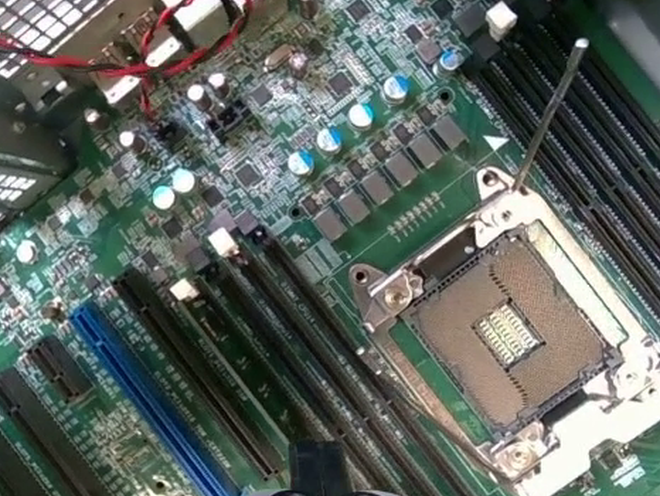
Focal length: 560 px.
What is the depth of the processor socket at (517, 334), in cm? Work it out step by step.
Physical size ≈ 7.9 cm
Edges: (418, 405), (603, 275)
Size in pixels = √((603 - 418)² + (405 - 275)²) = 226 px
Distance = focal length · physical size / size in pixels = 560 · 7.9 / 226 = 19.6 cm
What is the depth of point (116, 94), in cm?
18.9
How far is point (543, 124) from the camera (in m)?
0.15
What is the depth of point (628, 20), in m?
0.18
